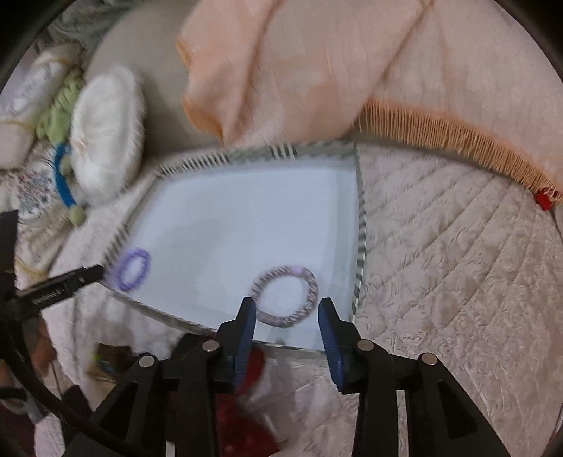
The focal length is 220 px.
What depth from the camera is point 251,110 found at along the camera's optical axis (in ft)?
1.029

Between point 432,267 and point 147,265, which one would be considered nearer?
point 432,267

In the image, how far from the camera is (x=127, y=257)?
0.270 m

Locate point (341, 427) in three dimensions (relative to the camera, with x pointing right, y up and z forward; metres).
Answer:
(0.044, -0.136, 0.118)

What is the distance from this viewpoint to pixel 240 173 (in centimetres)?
30.5

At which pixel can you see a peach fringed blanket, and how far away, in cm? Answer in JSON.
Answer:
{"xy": [316, 69], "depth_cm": 21.5}

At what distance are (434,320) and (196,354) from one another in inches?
7.06

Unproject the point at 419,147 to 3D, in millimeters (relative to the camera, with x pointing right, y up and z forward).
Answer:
(207, 155, 254)

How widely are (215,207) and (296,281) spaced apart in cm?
15.7

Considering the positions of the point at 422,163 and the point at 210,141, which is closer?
the point at 422,163

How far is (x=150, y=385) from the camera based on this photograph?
5.1cm

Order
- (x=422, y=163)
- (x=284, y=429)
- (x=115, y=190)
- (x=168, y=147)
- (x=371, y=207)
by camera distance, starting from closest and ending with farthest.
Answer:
(x=284, y=429)
(x=371, y=207)
(x=422, y=163)
(x=115, y=190)
(x=168, y=147)

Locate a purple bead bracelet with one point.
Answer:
(122, 278)

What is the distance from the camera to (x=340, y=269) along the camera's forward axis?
190 mm

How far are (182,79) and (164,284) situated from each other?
0.420 m

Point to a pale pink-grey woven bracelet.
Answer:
(311, 284)

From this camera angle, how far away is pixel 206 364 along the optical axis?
65 millimetres

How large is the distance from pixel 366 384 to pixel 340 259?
14.5cm

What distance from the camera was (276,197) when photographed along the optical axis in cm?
26.0

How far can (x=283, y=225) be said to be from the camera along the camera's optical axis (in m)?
0.233
